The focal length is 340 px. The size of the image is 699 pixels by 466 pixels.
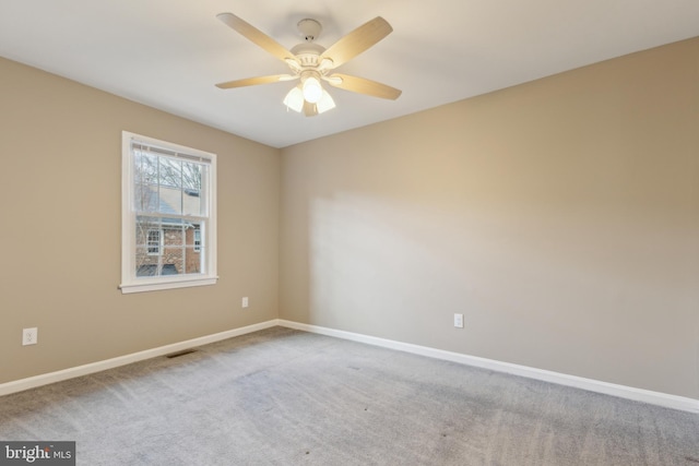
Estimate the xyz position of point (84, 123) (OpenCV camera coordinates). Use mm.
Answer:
(-2202, -908, 2807)

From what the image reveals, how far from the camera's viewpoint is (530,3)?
6.18 feet

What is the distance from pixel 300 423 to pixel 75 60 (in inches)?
117

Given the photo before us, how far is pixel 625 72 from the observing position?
95.0 inches

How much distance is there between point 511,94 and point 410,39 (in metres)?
1.19

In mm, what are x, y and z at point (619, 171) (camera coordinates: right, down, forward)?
(1946, -440, 2430)

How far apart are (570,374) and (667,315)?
758 millimetres

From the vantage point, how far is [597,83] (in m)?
2.50

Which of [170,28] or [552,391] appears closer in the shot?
[170,28]

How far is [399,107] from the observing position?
327cm

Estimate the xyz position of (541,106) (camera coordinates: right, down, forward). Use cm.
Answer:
(155, -102, 273)

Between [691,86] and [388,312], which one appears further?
[388,312]

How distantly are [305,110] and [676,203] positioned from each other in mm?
2605

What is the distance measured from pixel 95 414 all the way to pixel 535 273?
3.29m

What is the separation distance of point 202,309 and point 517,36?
3.72 metres

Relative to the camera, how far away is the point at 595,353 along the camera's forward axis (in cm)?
249

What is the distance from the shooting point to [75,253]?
9.02ft

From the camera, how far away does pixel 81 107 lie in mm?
2789

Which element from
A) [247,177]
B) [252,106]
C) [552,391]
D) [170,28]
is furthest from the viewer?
[247,177]

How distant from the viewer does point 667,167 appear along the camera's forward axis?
2279mm

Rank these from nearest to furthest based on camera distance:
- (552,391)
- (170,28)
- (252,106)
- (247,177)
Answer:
(170,28) → (552,391) → (252,106) → (247,177)

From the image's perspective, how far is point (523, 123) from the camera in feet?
9.23
